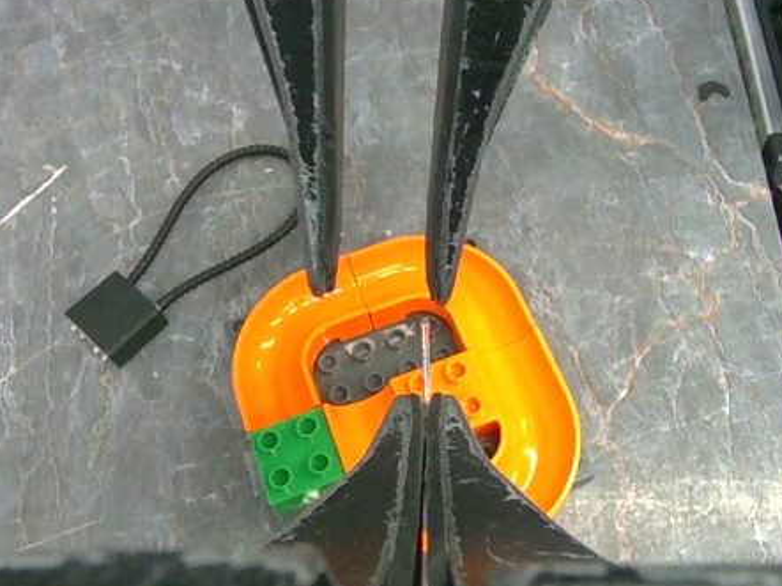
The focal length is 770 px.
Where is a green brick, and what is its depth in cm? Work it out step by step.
Pixel: (296, 455)
Opposite edges: (262, 476), (335, 449)
Apparent size = √((335 − 262)² + (476 − 449)²) = 78 px
Actual size ≈ 3.0 cm
Depth = focal length × actual size / apparent size = 770 × 3.0 / 78 = 29.6 cm
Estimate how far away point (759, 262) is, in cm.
36.7
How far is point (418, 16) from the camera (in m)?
0.447
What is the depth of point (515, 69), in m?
0.129
